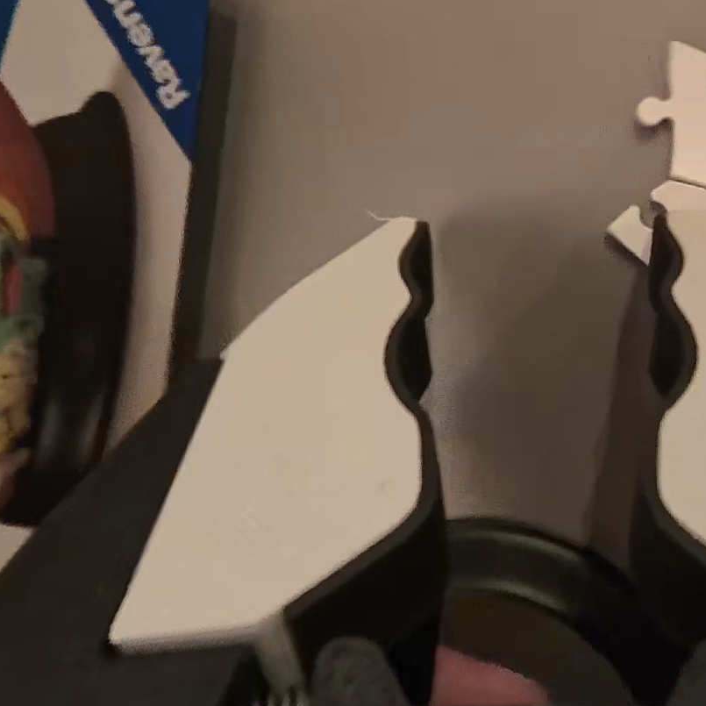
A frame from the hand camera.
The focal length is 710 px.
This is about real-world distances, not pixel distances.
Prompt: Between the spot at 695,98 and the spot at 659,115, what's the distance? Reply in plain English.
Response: About 0.008m apart.

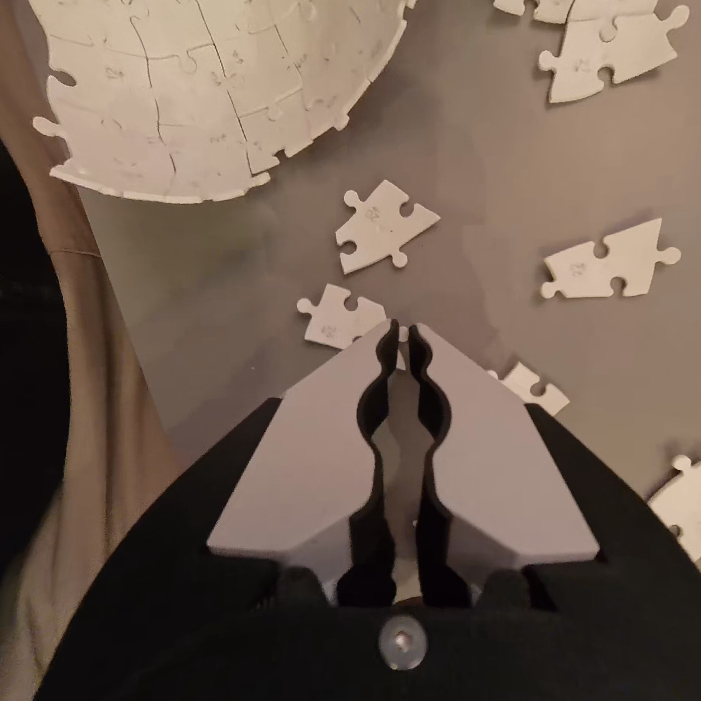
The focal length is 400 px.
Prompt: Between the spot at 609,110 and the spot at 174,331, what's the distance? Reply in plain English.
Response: About 0.186m apart.

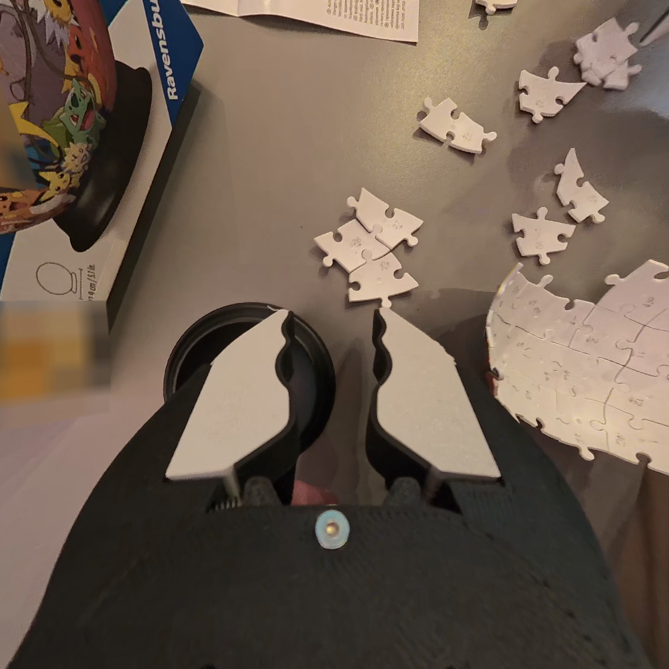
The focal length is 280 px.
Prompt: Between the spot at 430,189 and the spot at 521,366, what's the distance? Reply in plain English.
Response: About 0.118m apart.

